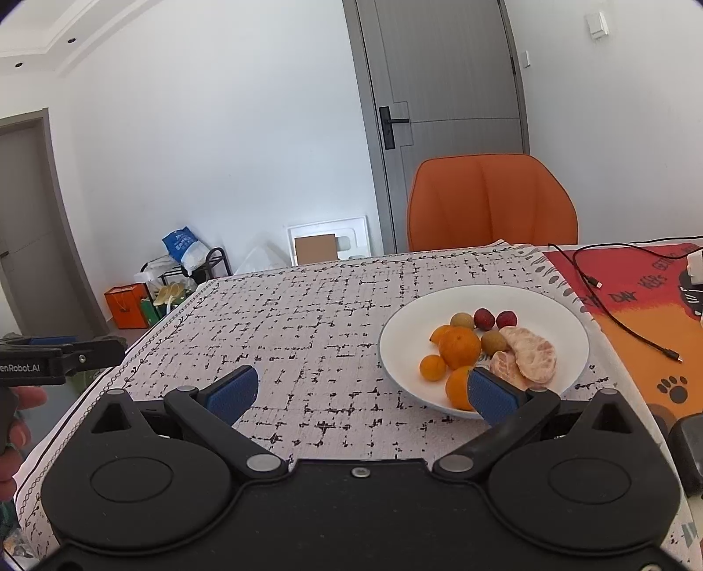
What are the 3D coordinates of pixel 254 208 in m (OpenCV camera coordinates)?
(-0.637, -0.488, 1.851)

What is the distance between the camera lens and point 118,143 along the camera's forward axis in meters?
1.676

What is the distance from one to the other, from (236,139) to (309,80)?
0.544 metres

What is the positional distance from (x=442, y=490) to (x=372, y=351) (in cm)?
31.5

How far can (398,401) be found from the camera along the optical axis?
0.939ft

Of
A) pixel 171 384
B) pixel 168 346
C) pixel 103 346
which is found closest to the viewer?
pixel 103 346

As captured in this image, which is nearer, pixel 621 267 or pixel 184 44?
pixel 621 267

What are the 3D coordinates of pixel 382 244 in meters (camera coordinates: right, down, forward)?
(0.123, -0.258, 1.863)

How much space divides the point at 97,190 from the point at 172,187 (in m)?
0.809

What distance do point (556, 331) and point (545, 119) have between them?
1.443m

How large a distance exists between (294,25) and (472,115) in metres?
1.106

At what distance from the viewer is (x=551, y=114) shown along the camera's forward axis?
1.158 m

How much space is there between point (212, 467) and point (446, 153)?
179.1cm

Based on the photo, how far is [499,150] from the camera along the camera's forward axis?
1553mm

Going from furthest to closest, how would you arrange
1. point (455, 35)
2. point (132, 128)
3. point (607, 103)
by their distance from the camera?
point (132, 128)
point (455, 35)
point (607, 103)

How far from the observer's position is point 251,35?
4.509 ft

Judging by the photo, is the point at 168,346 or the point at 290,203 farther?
the point at 290,203

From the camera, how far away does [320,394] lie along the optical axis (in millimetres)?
313

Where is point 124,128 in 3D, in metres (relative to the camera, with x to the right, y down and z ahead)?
(-1.645, -1.123, 1.627)

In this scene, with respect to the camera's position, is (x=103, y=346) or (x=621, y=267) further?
(x=621, y=267)

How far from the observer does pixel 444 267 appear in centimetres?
52.0

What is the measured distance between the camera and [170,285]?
6.419 ft

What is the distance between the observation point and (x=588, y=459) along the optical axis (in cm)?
4.8
